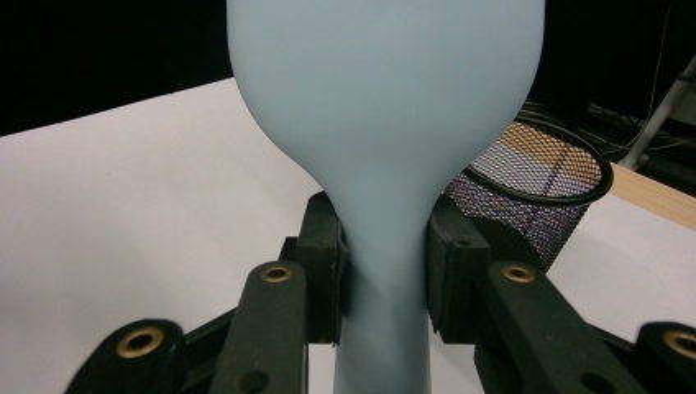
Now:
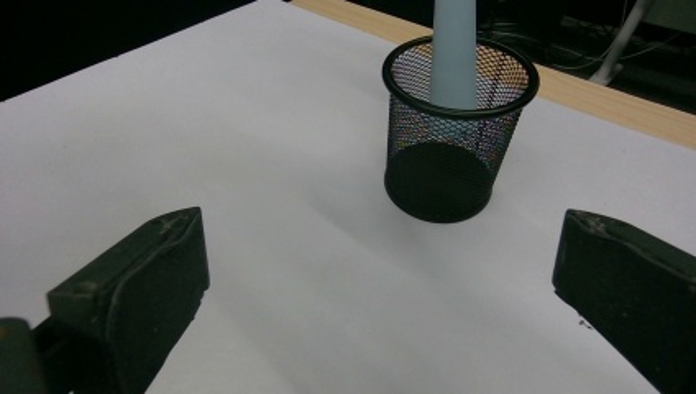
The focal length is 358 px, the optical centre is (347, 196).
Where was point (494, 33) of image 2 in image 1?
[525, 112]
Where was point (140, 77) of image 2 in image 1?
[190, 119]
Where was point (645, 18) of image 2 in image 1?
[672, 115]
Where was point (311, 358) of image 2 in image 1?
out of view
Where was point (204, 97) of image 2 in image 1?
[249, 145]
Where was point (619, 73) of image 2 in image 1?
[645, 163]
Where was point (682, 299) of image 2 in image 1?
on the gripper
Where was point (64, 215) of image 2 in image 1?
[97, 248]
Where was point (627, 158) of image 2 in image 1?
[687, 262]
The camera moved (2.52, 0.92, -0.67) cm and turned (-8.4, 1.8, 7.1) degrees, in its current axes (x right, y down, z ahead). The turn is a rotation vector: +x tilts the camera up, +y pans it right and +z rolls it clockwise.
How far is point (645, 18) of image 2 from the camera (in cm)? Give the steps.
Same point in image 1: (672, 115)
Lens distortion: small
Without the rotation = (672, 115) rotated by (8.4, -1.8, -7.1) degrees = (653, 20)
Shift in x = 653 − 645 = 8 px, too small to triangulate
Depth ≈ 124.5 cm
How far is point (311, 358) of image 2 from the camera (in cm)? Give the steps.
Same point in image 1: out of view, so can't triangulate
Depth ≈ 20.3 cm
